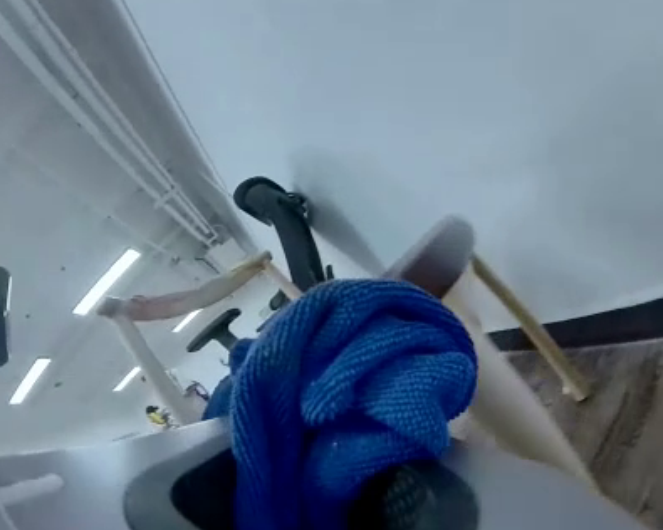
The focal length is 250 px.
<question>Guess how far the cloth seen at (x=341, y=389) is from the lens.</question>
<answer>That's 69mm.</answer>
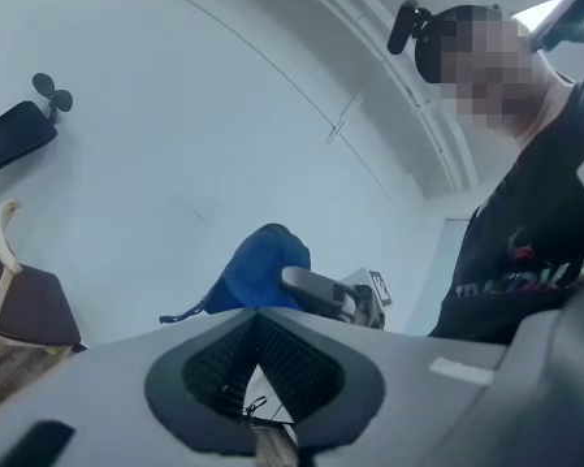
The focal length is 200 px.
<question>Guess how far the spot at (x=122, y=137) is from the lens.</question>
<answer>That's 653mm.</answer>
